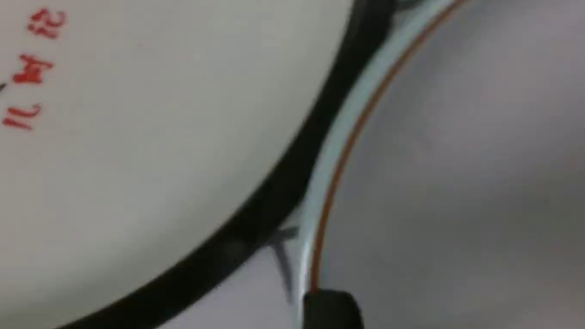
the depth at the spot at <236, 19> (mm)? 150 millimetres
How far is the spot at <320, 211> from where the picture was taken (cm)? 14.7 centimetres
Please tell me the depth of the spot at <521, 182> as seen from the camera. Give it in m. 0.163 metres
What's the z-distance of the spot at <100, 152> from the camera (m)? 0.148 metres
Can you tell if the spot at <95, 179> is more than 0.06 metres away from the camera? yep
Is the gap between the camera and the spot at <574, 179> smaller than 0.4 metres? yep
